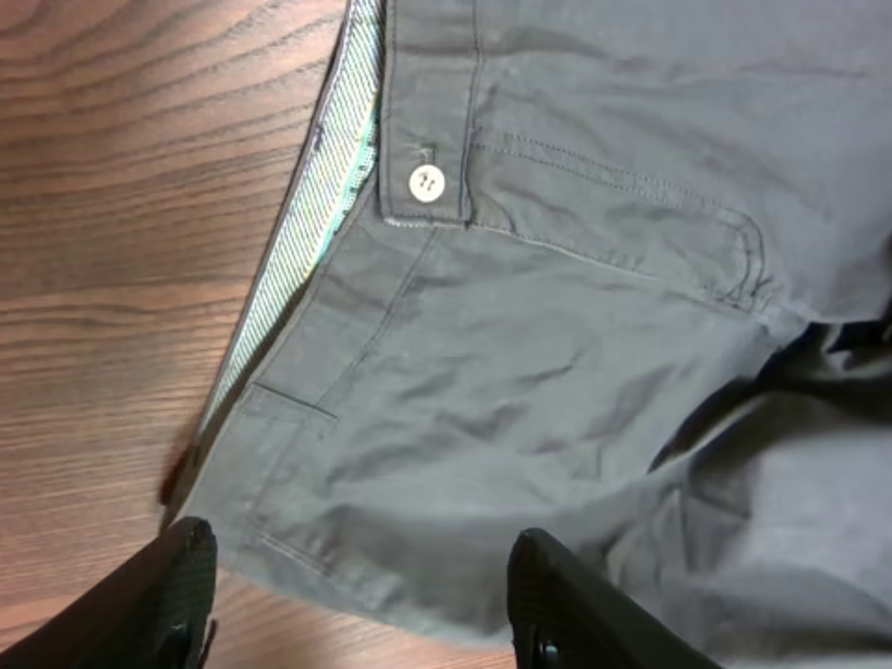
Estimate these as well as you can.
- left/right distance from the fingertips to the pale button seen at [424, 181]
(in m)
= right 0.025
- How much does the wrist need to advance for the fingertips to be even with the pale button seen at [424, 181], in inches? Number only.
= 7.5
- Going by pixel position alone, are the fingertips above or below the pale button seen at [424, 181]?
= below
